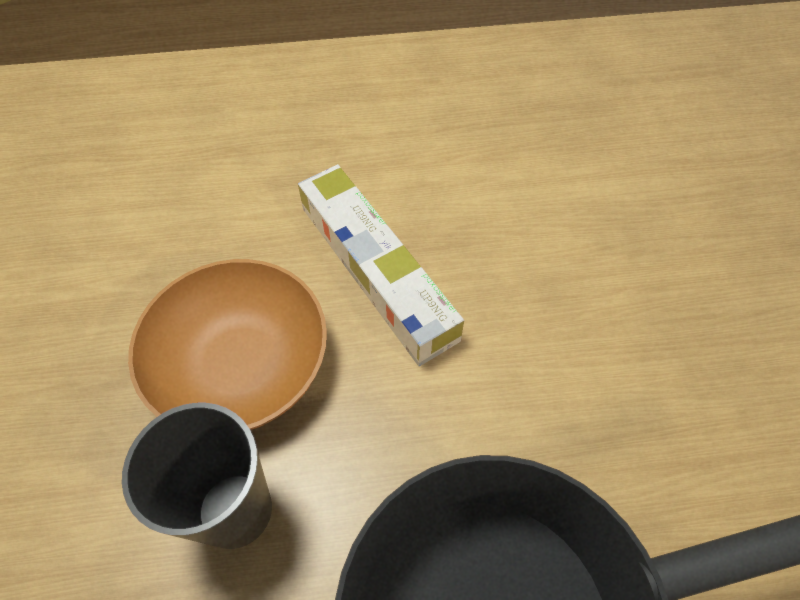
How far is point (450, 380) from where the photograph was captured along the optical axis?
0.480 metres

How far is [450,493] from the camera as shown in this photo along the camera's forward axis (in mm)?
401

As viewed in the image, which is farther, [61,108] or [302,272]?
[61,108]

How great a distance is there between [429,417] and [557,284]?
0.527ft

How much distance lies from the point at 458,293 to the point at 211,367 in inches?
8.10

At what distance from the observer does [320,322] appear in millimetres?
465

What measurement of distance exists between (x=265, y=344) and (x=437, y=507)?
182mm

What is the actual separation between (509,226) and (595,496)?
10.84 inches

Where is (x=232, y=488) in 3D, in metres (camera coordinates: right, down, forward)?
(-0.116, 0.131, 0.434)

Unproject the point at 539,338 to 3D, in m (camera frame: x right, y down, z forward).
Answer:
(0.111, 0.031, 0.498)

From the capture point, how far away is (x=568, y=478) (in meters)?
0.347

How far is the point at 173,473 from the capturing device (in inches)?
15.18

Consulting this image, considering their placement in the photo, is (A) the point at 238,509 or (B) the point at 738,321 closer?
(A) the point at 238,509

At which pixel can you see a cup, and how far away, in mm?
(198, 477), 414 mm

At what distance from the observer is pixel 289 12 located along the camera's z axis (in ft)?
7.010

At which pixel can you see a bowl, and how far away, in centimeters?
(229, 341), 49.3 centimeters

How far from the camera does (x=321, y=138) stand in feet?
2.007

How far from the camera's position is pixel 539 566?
1.338 ft

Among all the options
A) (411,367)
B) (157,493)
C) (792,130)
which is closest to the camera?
(157,493)
